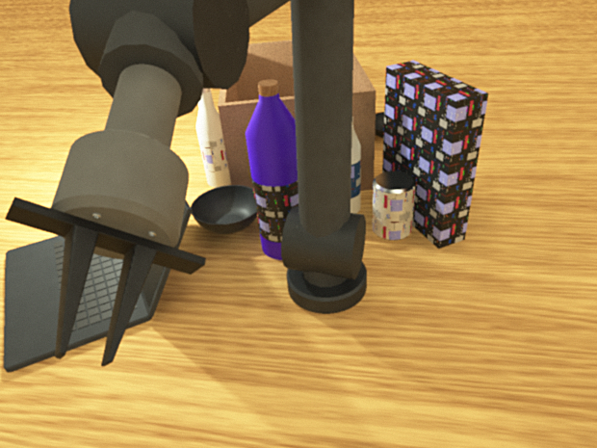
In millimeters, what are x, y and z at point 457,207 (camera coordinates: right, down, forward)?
(273, -28, 840)

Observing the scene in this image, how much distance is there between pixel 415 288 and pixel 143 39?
59.5cm

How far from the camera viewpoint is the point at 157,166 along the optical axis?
30.2cm

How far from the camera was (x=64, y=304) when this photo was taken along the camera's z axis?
26.9 cm

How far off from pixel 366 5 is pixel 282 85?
1.422m

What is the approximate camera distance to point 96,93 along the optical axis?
1.671 meters

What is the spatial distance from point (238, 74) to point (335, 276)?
0.397m

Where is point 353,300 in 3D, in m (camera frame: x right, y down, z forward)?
(0.087, 0.119, 0.765)

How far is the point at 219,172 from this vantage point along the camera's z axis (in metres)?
1.086

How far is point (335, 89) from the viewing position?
60.9cm

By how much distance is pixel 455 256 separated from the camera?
2.815ft

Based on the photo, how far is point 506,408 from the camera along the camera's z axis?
2.024 feet

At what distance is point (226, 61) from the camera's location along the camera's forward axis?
0.406m

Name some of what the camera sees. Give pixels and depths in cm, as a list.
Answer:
- can [393, 205]: 85.8 cm
- bottle [272, 165]: 77.0 cm
- bowl [225, 209]: 101.5 cm

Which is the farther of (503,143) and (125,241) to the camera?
(503,143)

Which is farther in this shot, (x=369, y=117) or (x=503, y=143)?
(x=503, y=143)

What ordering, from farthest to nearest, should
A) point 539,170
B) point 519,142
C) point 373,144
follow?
point 519,142, point 539,170, point 373,144

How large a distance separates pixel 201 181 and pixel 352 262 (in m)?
0.541
